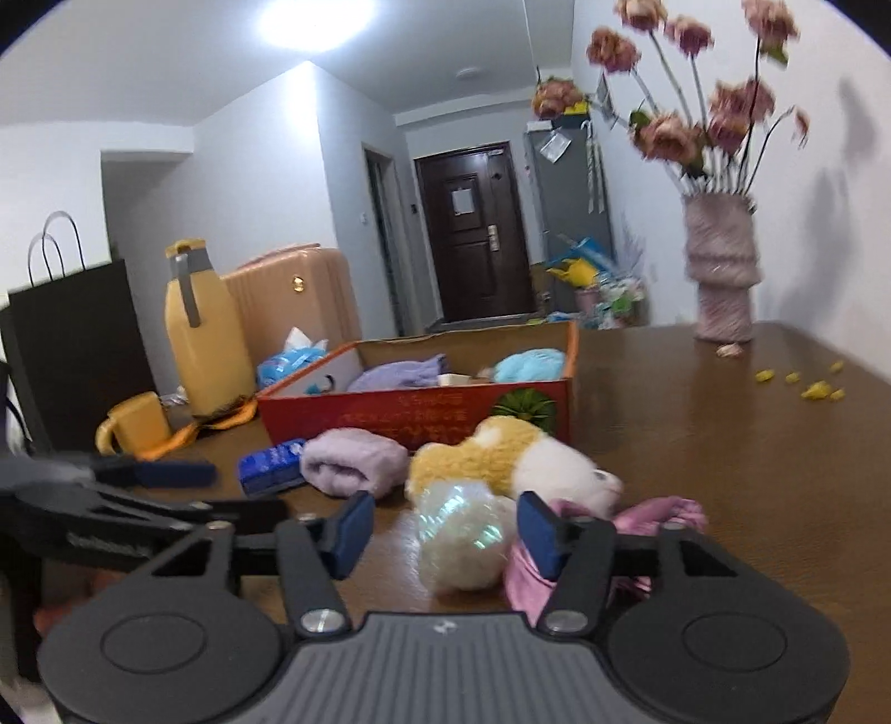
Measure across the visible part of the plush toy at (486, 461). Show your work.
True span ≈ 12.6 cm
Edges: (414, 456), (604, 471)
Apparent span = √((604 − 414)² + (471 − 456)²) = 191 px
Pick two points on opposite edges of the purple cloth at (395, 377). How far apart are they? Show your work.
True span ≈ 13.4 cm
Edges: (348, 386), (446, 368)
Apparent span = √((446 − 348)² + (386 − 368)²) = 100 px
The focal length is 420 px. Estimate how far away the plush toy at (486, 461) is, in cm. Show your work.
Distance = focal length × true span / apparent span = 420 × 12.6 / 191 = 27.7 cm
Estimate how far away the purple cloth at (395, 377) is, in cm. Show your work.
Distance = focal length × true span / apparent span = 420 × 13.4 / 100 = 56.3 cm
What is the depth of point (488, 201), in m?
4.335
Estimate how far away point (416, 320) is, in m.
4.259
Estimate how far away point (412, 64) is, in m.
2.678
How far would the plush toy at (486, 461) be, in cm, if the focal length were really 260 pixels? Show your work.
Distance = focal length × true span / apparent span = 260 × 12.6 / 191 = 17.2 cm
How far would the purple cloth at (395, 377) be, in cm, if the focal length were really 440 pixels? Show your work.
Distance = focal length × true span / apparent span = 440 × 13.4 / 100 = 59.0 cm
